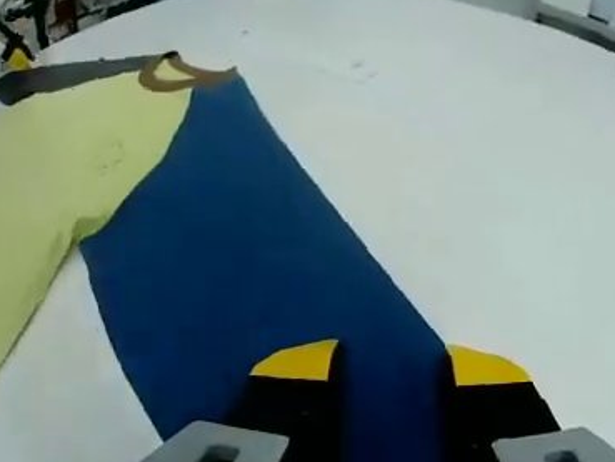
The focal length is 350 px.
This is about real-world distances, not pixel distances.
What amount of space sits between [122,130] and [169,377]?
0.692 feet

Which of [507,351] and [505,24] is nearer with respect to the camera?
[507,351]

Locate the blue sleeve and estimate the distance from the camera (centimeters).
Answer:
(282, 252), 17.2 centimeters

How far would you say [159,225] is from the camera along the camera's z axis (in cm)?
18.4

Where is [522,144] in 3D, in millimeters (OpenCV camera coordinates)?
(165, -65, 231)

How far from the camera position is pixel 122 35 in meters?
0.498

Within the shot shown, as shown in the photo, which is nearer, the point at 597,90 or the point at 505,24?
the point at 597,90

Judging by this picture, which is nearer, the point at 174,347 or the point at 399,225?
the point at 174,347

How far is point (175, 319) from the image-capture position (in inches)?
5.78

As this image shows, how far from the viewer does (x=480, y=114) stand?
0.265 metres

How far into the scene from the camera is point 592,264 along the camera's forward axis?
0.494 ft

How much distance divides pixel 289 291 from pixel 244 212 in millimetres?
56

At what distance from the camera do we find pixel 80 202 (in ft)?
0.657

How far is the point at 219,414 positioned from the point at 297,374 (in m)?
0.051

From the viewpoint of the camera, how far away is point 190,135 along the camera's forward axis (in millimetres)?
244

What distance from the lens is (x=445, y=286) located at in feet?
0.506

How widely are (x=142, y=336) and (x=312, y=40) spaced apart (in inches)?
15.29

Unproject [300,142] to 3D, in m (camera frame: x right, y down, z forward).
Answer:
(-0.005, -0.060, 0.237)
